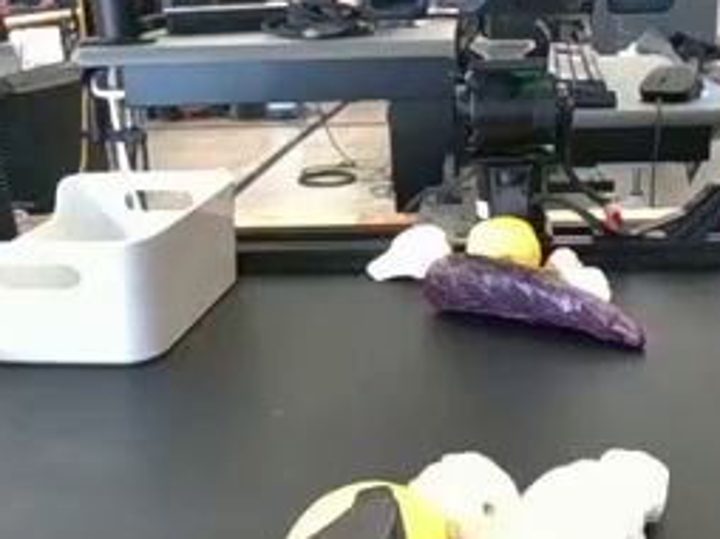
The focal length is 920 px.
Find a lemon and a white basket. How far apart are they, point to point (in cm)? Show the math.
Lemon: at (503, 236), depth ≈ 69.3 cm
White basket: at (80, 293), depth ≈ 58.2 cm
Difference across the image ≈ 27.5 cm
Depth difference = 69.3 − 58.2 = 11.1 cm
Distance = √(difference across the image² + depth difference²) = √(27.5² + 11.1²) = 29.7 cm
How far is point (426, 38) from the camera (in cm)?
106.4
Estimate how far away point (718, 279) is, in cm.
71.6
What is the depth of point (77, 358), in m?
0.60
